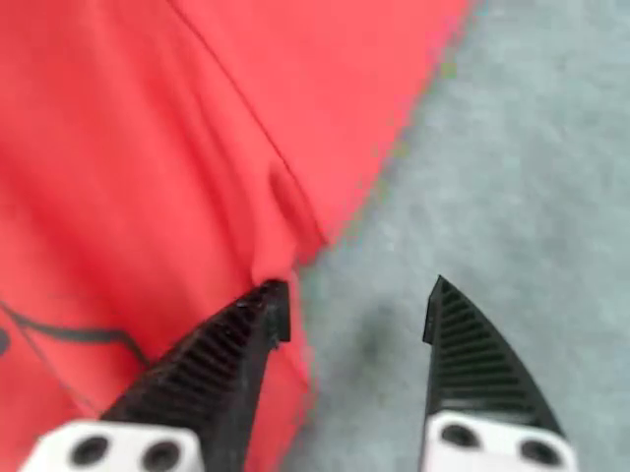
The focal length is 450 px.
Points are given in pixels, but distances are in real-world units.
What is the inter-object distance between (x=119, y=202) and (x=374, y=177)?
0.275 feet

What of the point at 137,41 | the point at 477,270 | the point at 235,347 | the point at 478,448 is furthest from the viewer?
the point at 477,270

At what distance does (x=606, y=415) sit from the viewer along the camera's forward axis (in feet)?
0.616

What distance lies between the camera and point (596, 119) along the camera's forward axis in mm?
154

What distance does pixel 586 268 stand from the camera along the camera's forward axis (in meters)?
0.164

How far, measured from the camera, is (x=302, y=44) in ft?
0.460

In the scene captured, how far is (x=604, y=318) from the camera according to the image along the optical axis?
0.171 m

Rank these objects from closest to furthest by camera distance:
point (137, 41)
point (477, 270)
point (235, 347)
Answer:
point (235, 347) < point (137, 41) < point (477, 270)

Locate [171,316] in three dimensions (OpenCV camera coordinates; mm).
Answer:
(-46, 29, 151)

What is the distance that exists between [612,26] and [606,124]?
0.032 metres

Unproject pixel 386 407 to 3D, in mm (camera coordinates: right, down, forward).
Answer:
(31, 71, 179)

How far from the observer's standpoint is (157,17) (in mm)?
133

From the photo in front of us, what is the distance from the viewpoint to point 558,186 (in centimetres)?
15.8

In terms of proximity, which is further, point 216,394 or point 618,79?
point 618,79

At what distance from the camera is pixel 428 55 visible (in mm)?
142

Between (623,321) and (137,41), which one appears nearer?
(137,41)

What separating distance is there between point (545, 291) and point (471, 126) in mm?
68

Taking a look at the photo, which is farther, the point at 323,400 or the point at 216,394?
the point at 323,400

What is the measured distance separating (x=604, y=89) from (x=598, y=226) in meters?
0.047

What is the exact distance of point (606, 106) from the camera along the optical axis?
0.153 metres

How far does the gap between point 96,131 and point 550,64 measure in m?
0.149

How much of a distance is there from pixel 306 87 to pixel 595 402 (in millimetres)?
173

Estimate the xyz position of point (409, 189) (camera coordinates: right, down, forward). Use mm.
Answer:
(36, -15, 158)
